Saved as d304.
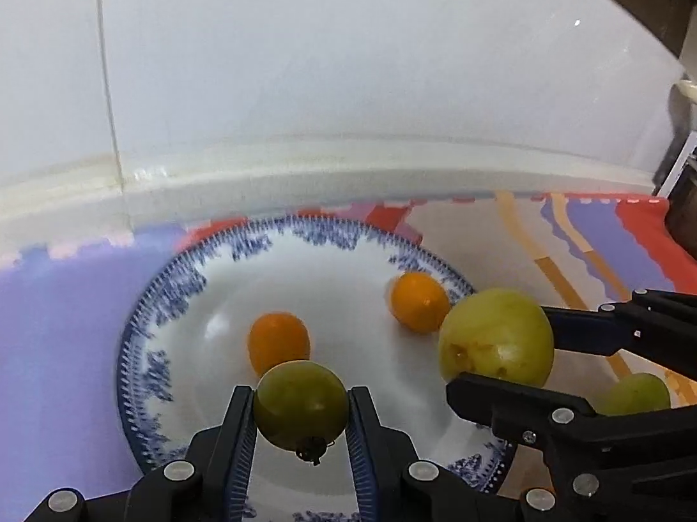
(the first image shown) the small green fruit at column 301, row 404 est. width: 0.03 meters.
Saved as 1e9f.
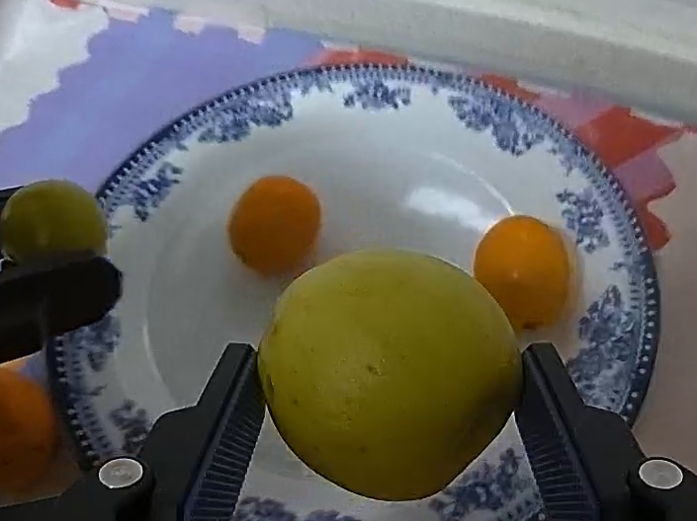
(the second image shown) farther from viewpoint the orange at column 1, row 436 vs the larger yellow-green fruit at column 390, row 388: The orange.
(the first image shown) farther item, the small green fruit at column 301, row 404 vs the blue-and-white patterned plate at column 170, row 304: The blue-and-white patterned plate.
